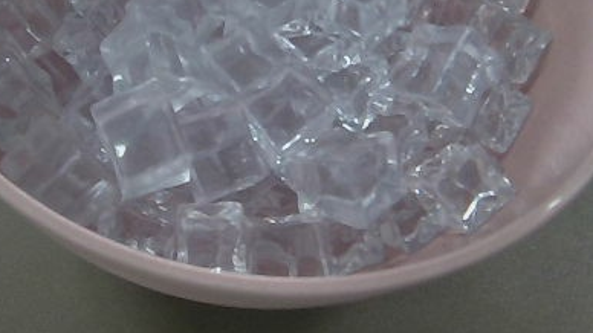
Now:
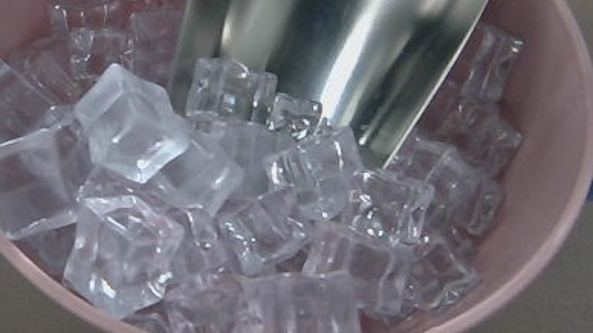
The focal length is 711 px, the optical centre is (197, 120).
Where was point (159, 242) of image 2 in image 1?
moved
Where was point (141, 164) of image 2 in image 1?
moved
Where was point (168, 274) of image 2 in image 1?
moved
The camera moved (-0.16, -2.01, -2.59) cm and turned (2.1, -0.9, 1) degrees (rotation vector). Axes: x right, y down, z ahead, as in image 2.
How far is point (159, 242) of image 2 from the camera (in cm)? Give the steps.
Match in image 1: it moved, so can't triangulate
Estimated depth ≈ 21.7 cm
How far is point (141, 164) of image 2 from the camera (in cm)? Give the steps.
Match in image 1: it moved, so can't triangulate
Estimated depth ≈ 22.8 cm
